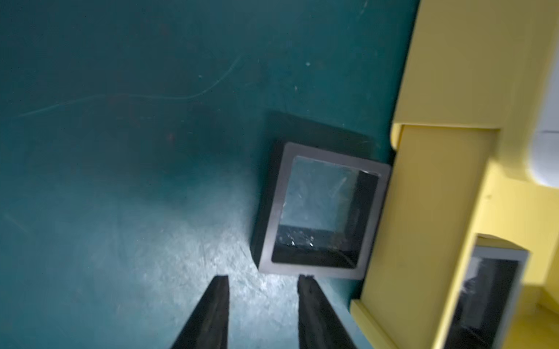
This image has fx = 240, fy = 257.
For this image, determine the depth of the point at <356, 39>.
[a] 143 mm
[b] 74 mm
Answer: [a] 143 mm
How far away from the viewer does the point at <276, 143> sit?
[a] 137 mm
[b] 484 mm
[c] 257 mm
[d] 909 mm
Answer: [a] 137 mm
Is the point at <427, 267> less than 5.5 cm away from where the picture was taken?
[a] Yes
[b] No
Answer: [b] No
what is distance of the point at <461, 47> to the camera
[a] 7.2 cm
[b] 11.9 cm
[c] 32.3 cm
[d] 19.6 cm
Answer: [b] 11.9 cm
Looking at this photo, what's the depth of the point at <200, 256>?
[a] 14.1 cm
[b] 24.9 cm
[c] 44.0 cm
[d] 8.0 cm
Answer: [a] 14.1 cm
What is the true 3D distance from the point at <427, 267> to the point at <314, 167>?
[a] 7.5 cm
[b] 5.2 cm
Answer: [a] 7.5 cm
